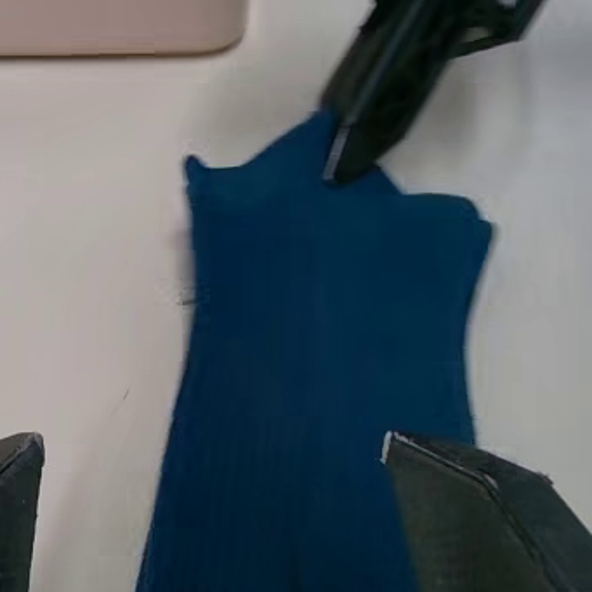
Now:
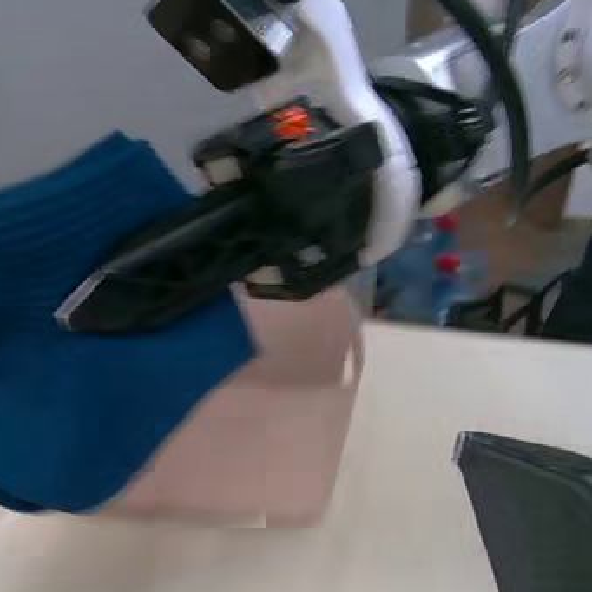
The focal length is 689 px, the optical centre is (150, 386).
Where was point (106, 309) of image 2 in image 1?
moved
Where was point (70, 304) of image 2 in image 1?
moved
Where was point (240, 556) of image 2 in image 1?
[128, 93]
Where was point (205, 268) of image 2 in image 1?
moved
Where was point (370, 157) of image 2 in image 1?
out of view
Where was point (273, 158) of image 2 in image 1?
out of view
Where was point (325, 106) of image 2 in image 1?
out of view
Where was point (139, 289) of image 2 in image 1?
moved
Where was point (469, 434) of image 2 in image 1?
on the gripper
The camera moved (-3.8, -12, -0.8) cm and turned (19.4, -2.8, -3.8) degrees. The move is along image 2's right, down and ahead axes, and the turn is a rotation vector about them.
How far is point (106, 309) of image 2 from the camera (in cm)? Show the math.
In image 1: it moved, so can't triangulate
Depth by eye ≈ 20.2 cm
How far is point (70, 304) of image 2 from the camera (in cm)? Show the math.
In image 1: it moved, so can't triangulate
Depth by eye ≈ 19.9 cm
